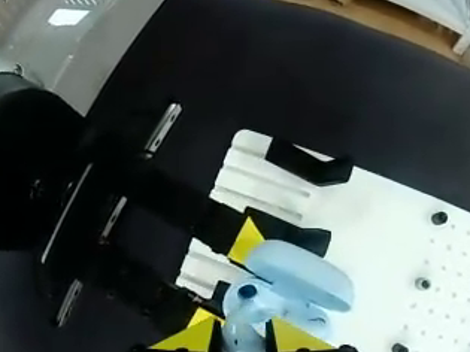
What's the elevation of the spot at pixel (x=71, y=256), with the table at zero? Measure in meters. 0.132 m.
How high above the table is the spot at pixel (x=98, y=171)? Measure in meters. 0.136 m.
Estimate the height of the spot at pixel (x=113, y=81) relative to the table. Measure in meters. 0.000 m.
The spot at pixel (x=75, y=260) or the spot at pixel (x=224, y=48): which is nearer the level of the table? The spot at pixel (x=224, y=48).
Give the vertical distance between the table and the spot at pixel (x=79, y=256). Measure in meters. 0.130 m.
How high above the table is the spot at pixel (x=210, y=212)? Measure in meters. 0.125 m.
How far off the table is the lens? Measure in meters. 0.262 m.
